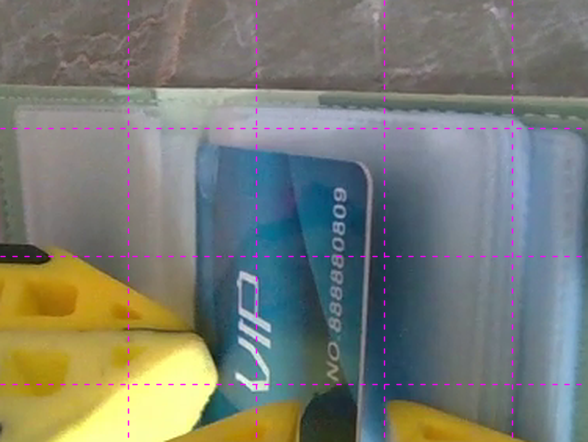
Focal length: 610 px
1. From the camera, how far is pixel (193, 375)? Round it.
11 centimetres.
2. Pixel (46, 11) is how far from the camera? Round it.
17 centimetres.
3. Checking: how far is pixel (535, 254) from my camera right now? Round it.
8 centimetres.
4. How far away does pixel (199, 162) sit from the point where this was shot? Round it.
12 centimetres.
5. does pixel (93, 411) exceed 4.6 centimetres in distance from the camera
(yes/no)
Yes.
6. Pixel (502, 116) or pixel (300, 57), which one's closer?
Pixel (502, 116).
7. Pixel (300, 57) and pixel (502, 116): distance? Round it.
4 centimetres.
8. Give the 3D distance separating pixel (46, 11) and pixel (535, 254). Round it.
14 centimetres.
